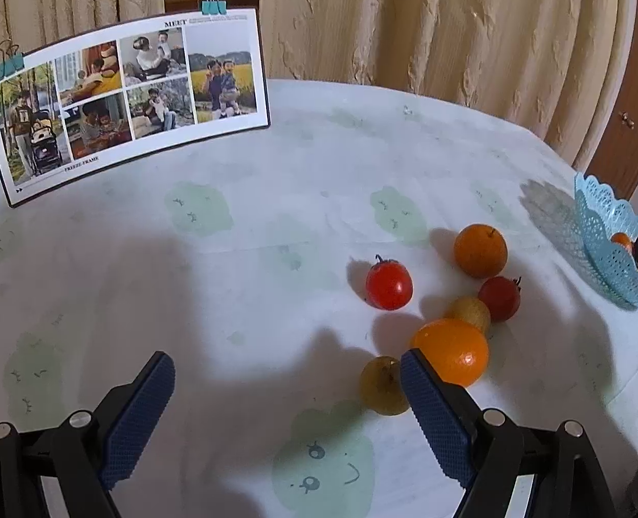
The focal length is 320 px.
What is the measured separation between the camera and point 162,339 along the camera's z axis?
0.143 m

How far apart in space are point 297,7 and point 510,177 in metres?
0.504

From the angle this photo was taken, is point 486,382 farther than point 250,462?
Yes

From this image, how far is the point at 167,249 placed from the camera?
186 mm

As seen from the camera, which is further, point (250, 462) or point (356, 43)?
point (356, 43)

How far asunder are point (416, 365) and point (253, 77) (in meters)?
0.314

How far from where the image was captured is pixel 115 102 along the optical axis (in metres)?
0.222

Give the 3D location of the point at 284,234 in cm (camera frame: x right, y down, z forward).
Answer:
(-2.3, -1.7, 20.9)

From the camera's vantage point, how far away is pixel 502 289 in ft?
0.566

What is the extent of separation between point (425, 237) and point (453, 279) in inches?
1.66

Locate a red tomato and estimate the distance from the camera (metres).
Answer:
(389, 284), 0.167 metres

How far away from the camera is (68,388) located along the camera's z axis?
0.365 feet

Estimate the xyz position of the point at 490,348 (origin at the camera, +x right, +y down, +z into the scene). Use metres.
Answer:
(0.106, 0.054, 0.167)

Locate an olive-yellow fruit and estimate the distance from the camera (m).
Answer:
[381,386], 0.126 m

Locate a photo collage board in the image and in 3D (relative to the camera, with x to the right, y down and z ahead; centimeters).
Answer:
[127, 99], at (-17.5, -15.3, 22.7)

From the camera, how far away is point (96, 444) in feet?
0.174

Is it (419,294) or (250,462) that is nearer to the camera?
(250,462)

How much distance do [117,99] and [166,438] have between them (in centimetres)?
28.3

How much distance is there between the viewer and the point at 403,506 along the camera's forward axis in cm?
10.3

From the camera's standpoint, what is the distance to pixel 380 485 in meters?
0.110

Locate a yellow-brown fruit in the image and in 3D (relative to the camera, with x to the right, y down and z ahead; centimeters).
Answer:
(468, 313), at (8.3, 2.9, 15.8)
